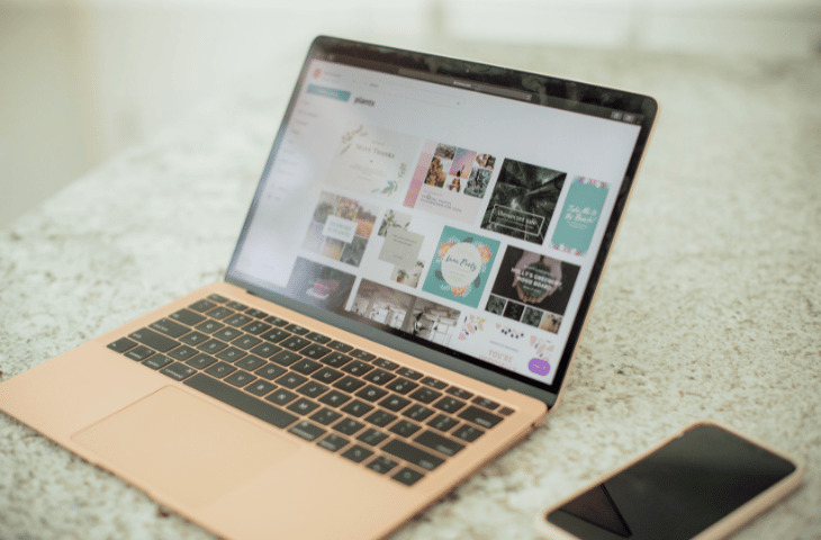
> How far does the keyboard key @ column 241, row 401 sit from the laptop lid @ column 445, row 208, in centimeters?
19.0cm
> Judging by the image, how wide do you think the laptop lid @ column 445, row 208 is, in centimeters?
25.4cm
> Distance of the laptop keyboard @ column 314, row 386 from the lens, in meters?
0.527m
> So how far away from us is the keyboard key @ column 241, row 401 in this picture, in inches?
20.4in
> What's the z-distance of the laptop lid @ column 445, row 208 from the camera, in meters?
0.575m
